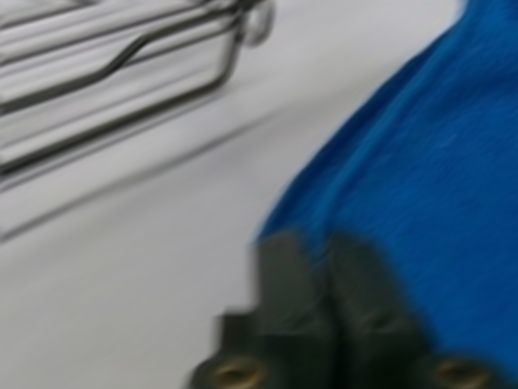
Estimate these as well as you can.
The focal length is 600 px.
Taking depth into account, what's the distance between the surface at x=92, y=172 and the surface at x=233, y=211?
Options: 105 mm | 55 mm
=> 55 mm
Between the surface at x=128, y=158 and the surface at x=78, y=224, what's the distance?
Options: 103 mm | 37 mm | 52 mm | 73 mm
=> 37 mm
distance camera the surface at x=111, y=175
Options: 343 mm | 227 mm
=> 227 mm
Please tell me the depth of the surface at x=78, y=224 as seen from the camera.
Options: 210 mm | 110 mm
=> 210 mm
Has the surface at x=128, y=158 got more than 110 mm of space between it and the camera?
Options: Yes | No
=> Yes
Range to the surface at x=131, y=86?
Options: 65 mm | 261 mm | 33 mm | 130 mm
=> 261 mm
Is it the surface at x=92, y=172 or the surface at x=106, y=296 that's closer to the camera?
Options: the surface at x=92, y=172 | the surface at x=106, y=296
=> the surface at x=106, y=296
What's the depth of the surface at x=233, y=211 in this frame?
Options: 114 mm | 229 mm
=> 229 mm
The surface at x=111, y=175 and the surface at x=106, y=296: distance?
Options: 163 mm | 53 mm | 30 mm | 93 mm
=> 53 mm
